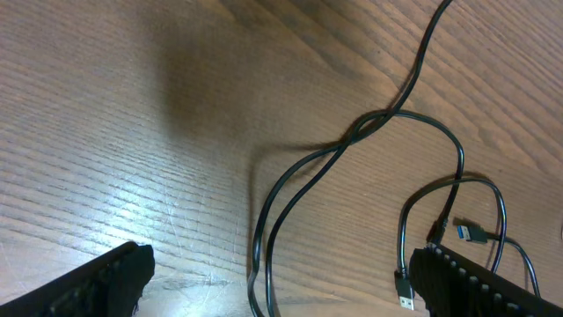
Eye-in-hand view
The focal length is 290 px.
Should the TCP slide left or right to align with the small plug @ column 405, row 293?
Right!
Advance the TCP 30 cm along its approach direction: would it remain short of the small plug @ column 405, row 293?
No
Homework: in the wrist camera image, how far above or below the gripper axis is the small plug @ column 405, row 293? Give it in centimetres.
Moving 16 cm down aligns it.
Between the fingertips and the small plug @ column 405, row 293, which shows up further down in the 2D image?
The small plug @ column 405, row 293 is further down in the 2D image.
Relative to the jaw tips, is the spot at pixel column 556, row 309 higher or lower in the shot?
In the shot, the spot at pixel column 556, row 309 appears lower than the jaw tips.
